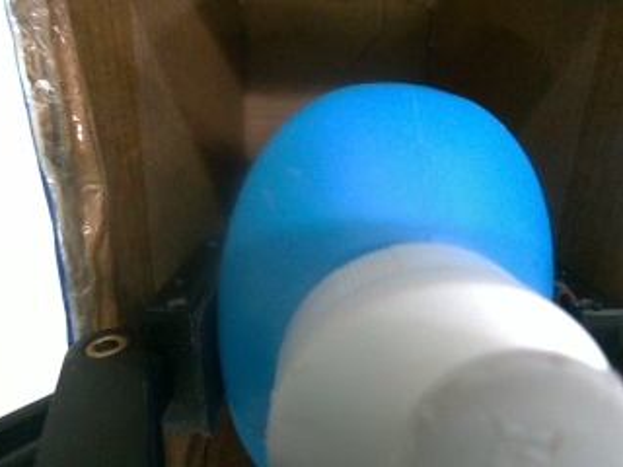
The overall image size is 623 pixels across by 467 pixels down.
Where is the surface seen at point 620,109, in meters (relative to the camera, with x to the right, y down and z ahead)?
(0.056, -0.023, 0.075)

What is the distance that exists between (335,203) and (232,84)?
131 millimetres

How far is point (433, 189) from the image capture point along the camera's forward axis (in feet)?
0.227

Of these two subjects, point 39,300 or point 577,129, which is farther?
point 39,300

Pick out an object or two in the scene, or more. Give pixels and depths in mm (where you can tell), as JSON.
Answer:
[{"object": "white cap", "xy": [452, 370]}, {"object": "blue bulb", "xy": [396, 213], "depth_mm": 68}]

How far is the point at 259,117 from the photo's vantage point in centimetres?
21.8

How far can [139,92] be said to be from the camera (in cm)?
7.8

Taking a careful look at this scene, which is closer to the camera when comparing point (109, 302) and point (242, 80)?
point (109, 302)

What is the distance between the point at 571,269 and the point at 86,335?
0.288 feet

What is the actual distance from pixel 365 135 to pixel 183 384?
53 mm

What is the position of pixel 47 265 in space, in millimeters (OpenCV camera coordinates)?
(-156, 19, 253)

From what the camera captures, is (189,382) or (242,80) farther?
(242,80)

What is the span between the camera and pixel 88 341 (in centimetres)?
6.7

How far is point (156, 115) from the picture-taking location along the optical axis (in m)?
0.087

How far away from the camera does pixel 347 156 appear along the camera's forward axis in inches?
2.76

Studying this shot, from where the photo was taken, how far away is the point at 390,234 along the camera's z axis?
0.221 feet

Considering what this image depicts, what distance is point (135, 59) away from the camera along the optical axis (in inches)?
3.00

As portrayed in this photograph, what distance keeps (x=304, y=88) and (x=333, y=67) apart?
18 mm
